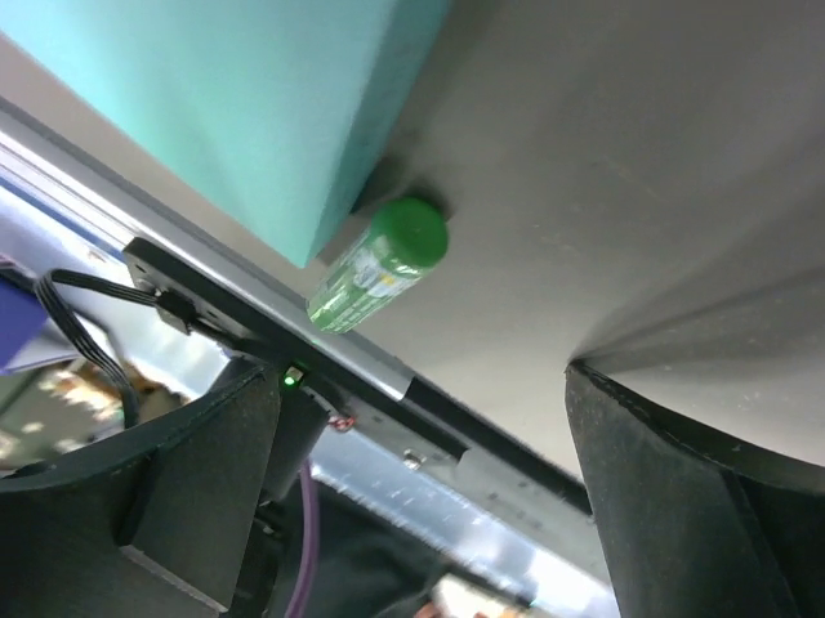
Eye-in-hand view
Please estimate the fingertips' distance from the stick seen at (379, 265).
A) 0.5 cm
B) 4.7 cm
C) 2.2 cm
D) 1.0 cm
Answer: B)
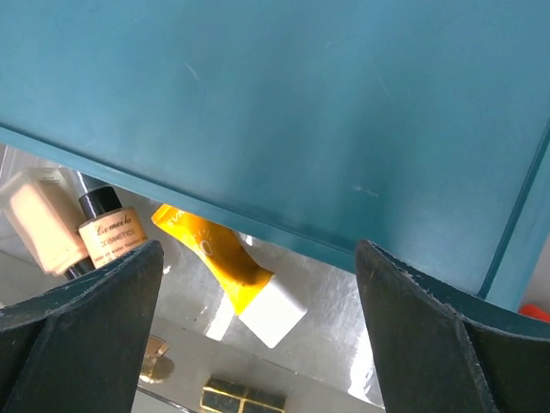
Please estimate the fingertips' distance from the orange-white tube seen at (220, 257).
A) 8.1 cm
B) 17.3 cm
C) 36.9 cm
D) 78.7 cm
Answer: A)
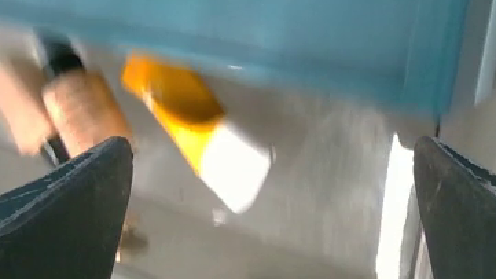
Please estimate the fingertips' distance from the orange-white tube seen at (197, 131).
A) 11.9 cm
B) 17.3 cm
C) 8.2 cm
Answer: A)
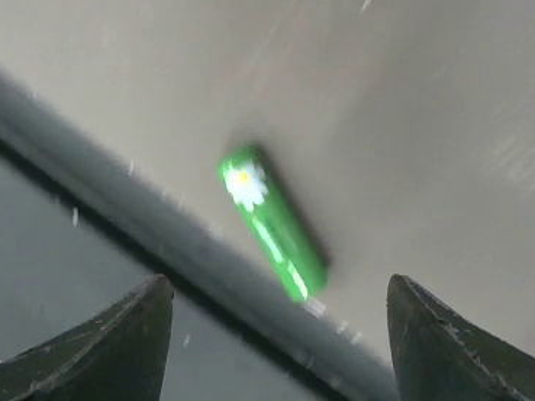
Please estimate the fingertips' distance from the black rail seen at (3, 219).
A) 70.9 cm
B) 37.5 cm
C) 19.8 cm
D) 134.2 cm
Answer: C)
